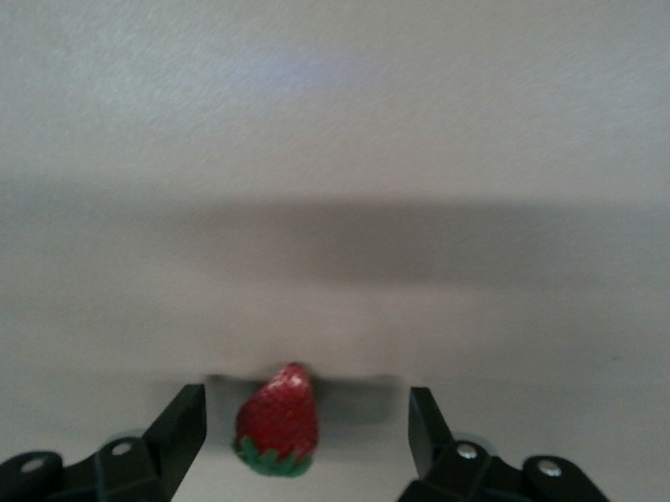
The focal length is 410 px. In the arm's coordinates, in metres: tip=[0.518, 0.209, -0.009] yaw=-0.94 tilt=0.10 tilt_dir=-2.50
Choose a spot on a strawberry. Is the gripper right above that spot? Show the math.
Strawberry: at (275, 424)
Spot straight below the gripper: (310, 399)
Offset right in the image ~ -0.010 m
Offset up in the image ~ 0.006 m (measured parallel to the ground, though from here the point appears below the landing spot)
Image right, in the arm's axes = (cos(yaw), sin(yaw)) = (cos(-0.94), sin(-0.94)) = (0.590, -0.808)
Image up, in the arm's axes = (-sin(yaw), cos(yaw)) = (0.808, 0.590)
Move = offset right * image right + offset up * image up = -0.010 * (0.590, -0.808) + 0.006 * (0.808, 0.590) = (-0.001, 0.012) m
Target = tip + move = (0.518, 0.209) + (-0.001, 0.012) = (0.517, 0.221) m
Length of the move = sqrt((-0.001)**2 + 0.012**2) = 0.012 m
Lined up (within 0.02 m)? 0.012 < 0.02, so yes
